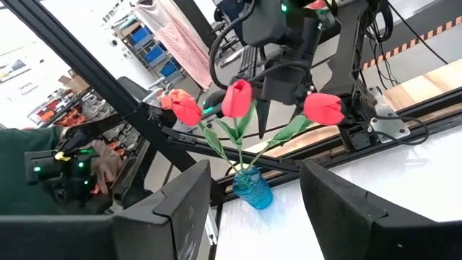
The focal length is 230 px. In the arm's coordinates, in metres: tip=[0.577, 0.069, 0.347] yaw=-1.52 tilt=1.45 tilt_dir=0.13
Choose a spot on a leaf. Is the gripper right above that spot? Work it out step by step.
Leaf: pixel (211, 136)
Spot straight below the gripper: below the image
Offset right in the image ≈ -0.107 m
Offset up in the image ≈ 0.242 m
Image right, in the arm's axes = (cos(yaw), sin(yaw)) = (cos(-1.52), sin(-1.52)) = (0.051, -0.999)
Image up, in the arm's axes = (-sin(yaw), cos(yaw)) = (0.999, 0.051)
Move = offset right × image right + offset up × image up = -0.107 × (0.051, -0.999) + 0.242 × (0.999, 0.051) = (0.236, 0.119) m
Target = tip + move = (0.577, 0.069) + (0.236, 0.119) = (0.813, 0.188) m
Length of the move = √(0.236² + 0.119²) = 0.264 m
Lined up (within 0.02 m)? 0.264 ≥ 0.02, so no
